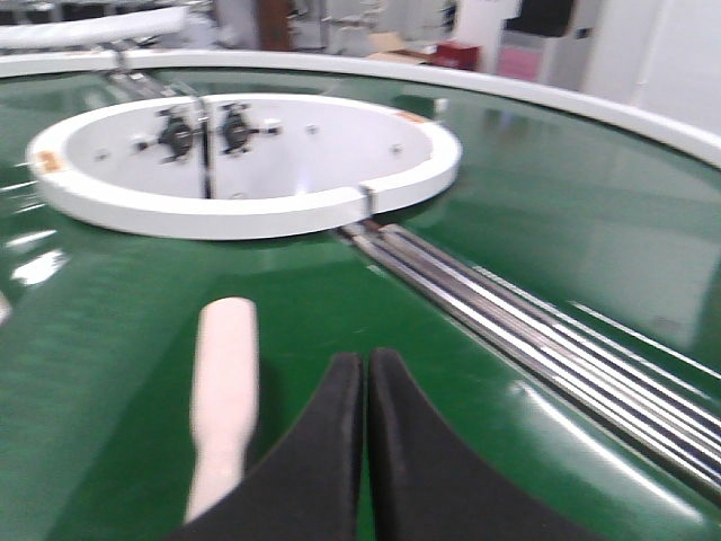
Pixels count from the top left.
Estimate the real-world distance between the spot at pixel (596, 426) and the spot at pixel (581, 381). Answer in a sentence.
The distance separating the spot at pixel (596, 426) and the spot at pixel (581, 381) is roughly 5.1 cm.
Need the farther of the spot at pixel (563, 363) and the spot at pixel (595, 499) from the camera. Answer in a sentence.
Between the spot at pixel (563, 363) and the spot at pixel (595, 499), the one lying at greater depth is the spot at pixel (563, 363).
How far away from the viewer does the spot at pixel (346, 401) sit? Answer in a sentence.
From the viewpoint of this photo, the spot at pixel (346, 401) is 9.4 cm away.
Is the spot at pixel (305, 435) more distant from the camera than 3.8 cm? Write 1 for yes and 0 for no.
1
